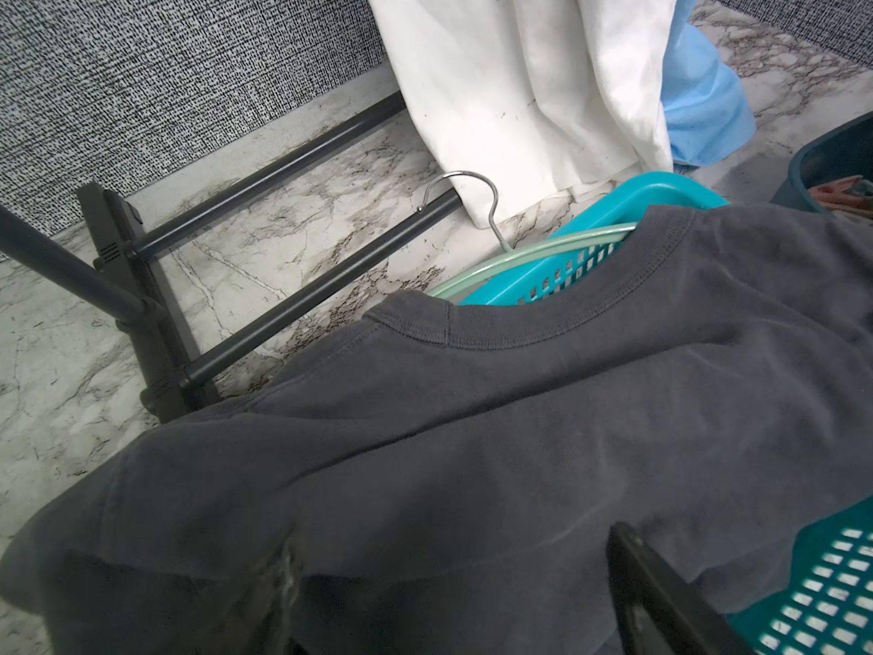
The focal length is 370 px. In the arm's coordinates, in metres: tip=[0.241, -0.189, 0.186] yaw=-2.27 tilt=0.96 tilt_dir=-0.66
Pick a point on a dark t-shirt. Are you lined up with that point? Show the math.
Dark t-shirt: at (533, 432)
Spot straight below the gripper: (452, 541)
Error right in the image ≈ 0.037 m
Error up in the image ≈ 0.040 m
Image right, in the arm's axes = (cos(yaw), sin(yaw)) = (cos(-2.27), sin(-2.27)) = (-0.644, -0.765)
Image up, in the arm's axes = (-sin(yaw), cos(yaw)) = (0.765, -0.644)
Move = error right * image right + error up * image up = 0.037 * (-0.644, -0.765) + 0.040 * (0.765, -0.644) = (0.007, -0.054) m
Goal = tip + move = (0.241, -0.189) + (0.007, -0.054) = (0.248, -0.243) m
Distance to move = sqrt(0.007^2 + (-0.054)^2) = 0.054 m
Lined up (within 0.02 m)? 0.054 >= 0.02, so no
